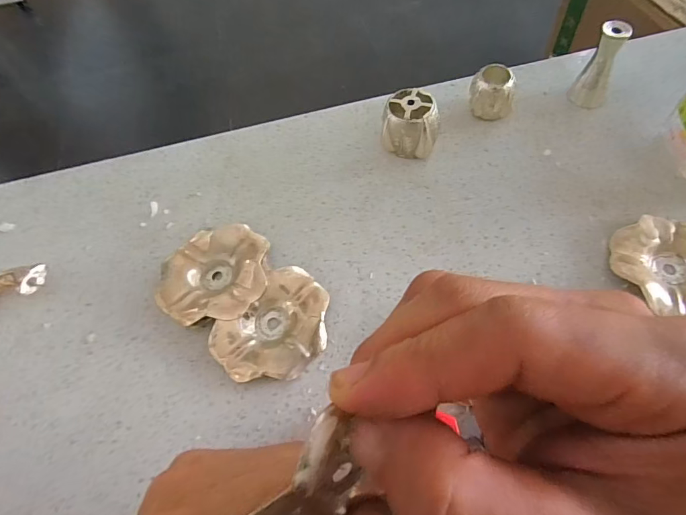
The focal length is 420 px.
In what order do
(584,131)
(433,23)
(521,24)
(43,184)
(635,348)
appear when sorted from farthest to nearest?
(433,23)
(521,24)
(43,184)
(584,131)
(635,348)

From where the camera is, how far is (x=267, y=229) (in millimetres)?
283

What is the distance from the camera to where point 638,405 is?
0.273 feet

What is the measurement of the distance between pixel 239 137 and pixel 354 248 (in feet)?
0.457

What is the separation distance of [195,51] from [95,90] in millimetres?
442

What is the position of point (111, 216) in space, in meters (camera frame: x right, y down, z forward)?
(-0.163, -0.030, 0.307)

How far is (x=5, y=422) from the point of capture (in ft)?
0.804

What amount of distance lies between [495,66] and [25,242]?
0.352m

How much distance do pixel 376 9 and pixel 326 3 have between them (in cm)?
24.6

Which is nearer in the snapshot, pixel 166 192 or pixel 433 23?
pixel 166 192

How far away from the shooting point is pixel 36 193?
0.327 m

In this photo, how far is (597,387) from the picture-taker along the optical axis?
0.275 feet

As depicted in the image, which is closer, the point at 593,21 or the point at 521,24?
the point at 593,21

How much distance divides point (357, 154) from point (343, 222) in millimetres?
61

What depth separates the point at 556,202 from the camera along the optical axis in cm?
26.6

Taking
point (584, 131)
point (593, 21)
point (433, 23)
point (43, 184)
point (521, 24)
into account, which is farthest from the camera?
point (433, 23)

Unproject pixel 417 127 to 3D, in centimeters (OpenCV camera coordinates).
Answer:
(5.0, -8.7, 27.2)

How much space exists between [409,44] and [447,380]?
176.1cm

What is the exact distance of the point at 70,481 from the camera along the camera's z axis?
0.741 feet

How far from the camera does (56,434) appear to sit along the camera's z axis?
0.239 meters

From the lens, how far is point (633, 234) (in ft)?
0.785

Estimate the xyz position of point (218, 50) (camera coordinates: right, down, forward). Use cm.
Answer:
(-54.5, -92.2, 184.1)
